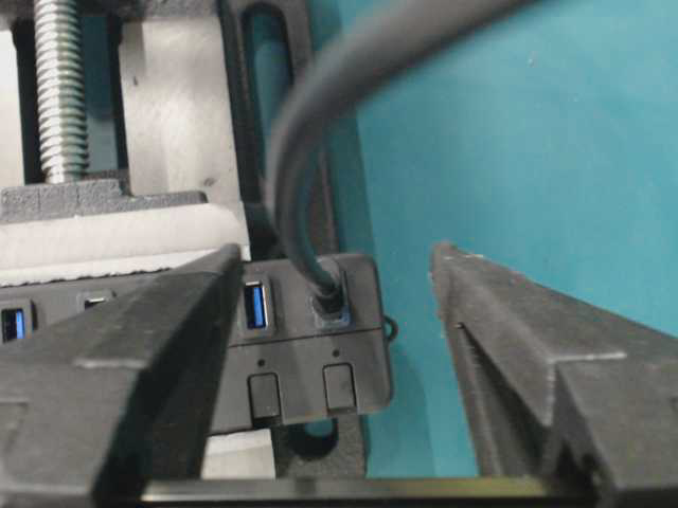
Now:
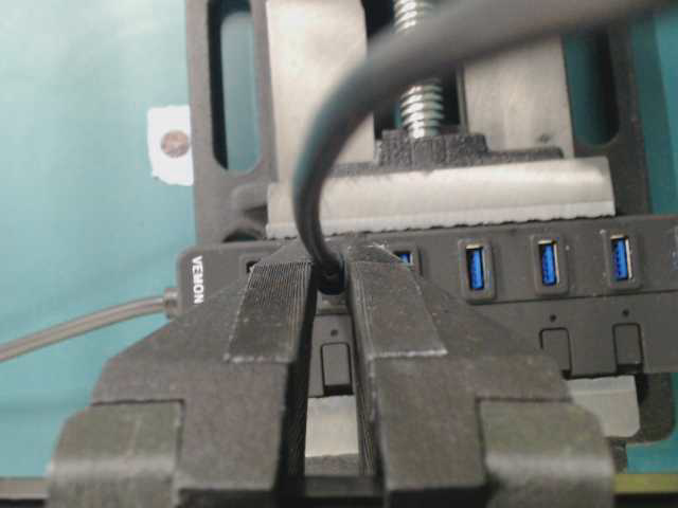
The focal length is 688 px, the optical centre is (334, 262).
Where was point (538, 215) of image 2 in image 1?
[170, 263]
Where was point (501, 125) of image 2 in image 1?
[164, 169]
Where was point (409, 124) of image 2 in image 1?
[48, 169]
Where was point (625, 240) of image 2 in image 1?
[261, 287]
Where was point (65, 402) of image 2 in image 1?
out of view
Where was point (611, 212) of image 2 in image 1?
[247, 257]
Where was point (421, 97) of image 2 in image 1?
[60, 141]
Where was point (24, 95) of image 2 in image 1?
out of view
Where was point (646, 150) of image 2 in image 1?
[341, 191]
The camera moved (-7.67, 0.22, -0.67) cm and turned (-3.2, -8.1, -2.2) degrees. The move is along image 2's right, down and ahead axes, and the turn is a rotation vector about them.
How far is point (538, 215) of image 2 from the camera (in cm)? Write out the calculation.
Same point in image 1: (170, 263)
Lens distortion: small
Without the rotation = (170, 263) rotated by (3.2, 8.1, 2.2) degrees = (271, 221)
Parallax in x = 271 − 538 = -267 px
Pixels from centre = 271 − 334 = -63 px
Depth = (focal length × move right − pixels from centre × move ahead) / parallax = (688 × (-7.67) − (-63) × (-0.67)) / (-267) = (-5276.96 − 42.21) / (-267) = -5319.17 / (-267) = 19.9 cm
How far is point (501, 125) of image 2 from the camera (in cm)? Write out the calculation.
Same point in image 1: (164, 169)
Lens distortion: small
Without the rotation = (164, 169) rotated by (3.2, 8.1, 2.2) degrees = (268, 128)
Parallax in x = 268 − 501 = -233 px
Pixels from centre = 268 − 334 = -66 px
Depth = (focal length × move right − pixels from centre × move ahead) / parallax = (688 × (-7.67) − (-66) × (-0.67)) / (-233) = (-5276.96 − 44.22) / (-233) = -5321.18 / (-233) = 22.8 cm
